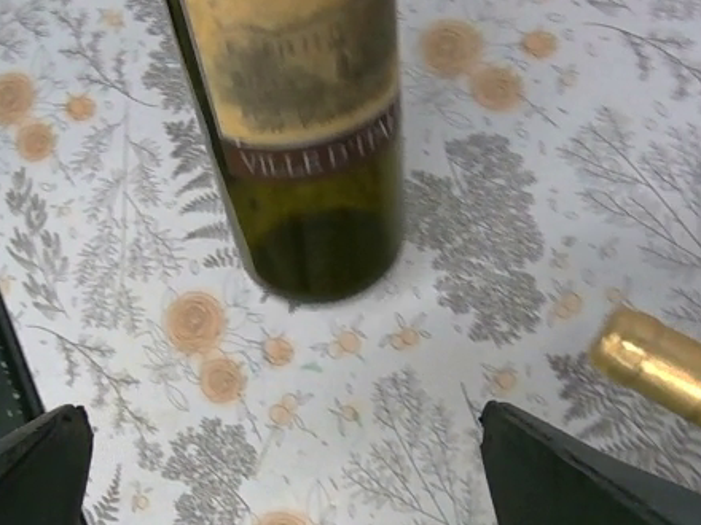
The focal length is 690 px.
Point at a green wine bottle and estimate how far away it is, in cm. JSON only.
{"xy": [279, 5], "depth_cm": 19.1}
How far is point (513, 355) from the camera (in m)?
0.405
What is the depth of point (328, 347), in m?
0.423
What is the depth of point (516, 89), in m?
0.427
